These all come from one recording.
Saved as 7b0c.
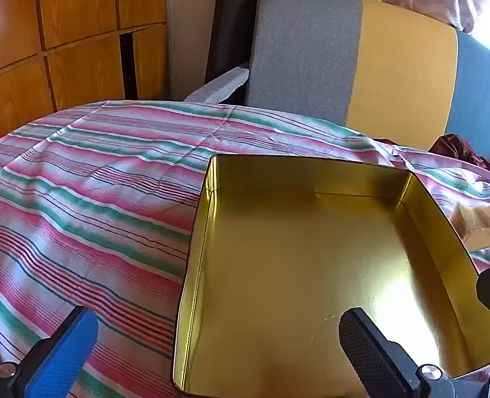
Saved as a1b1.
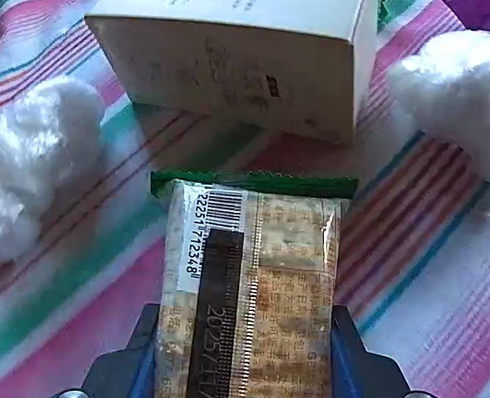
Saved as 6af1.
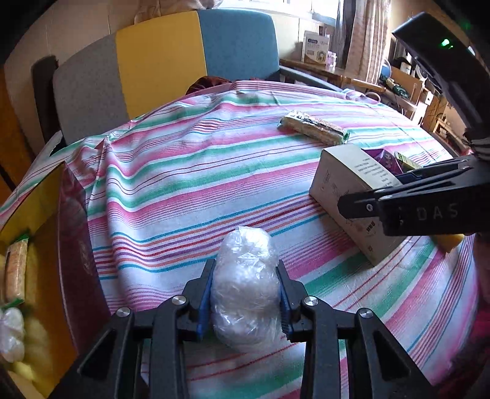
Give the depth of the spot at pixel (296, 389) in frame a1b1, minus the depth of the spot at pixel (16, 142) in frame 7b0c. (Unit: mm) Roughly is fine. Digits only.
-396
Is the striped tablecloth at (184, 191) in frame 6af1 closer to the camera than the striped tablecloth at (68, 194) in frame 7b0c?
Yep
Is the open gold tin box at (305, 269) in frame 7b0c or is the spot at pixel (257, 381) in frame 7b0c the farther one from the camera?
open gold tin box at (305, 269) in frame 7b0c
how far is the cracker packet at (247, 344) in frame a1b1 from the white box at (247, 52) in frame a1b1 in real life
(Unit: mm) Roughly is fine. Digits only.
87
